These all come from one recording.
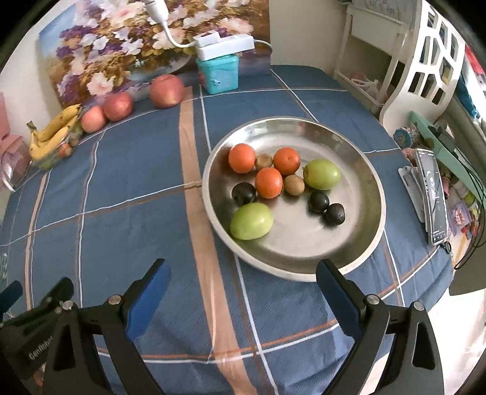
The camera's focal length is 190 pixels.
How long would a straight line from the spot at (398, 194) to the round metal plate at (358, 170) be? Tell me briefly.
roughly 9.6cm
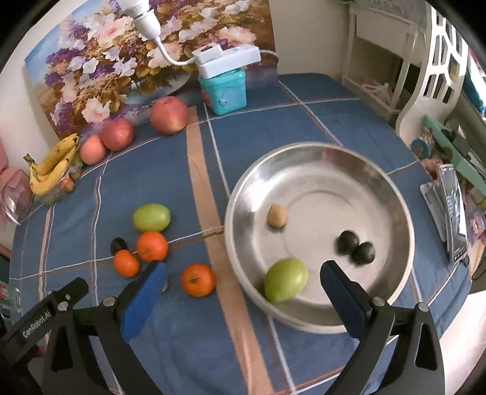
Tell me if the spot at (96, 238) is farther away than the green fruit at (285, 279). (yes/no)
yes
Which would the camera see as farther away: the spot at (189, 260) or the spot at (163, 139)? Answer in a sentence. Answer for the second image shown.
The spot at (163, 139) is further.
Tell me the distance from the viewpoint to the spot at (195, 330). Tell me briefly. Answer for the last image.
Estimated at 17.0cm.
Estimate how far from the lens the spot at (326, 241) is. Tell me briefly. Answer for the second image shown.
Approximately 20.4cm.
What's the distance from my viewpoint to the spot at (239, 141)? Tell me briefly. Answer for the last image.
About 28.9cm from the camera.
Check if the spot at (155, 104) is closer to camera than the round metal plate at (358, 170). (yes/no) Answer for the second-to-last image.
no
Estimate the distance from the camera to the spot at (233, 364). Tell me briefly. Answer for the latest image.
Depth: 14.7cm.
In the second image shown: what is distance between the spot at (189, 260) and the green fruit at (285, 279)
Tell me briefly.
roughly 11.5cm
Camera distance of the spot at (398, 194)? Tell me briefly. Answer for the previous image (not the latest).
Approximately 23.1cm.
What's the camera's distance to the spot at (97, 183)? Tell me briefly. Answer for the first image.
Approximately 25.3cm.
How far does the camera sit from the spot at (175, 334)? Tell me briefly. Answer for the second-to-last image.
Maybe 15.8cm.
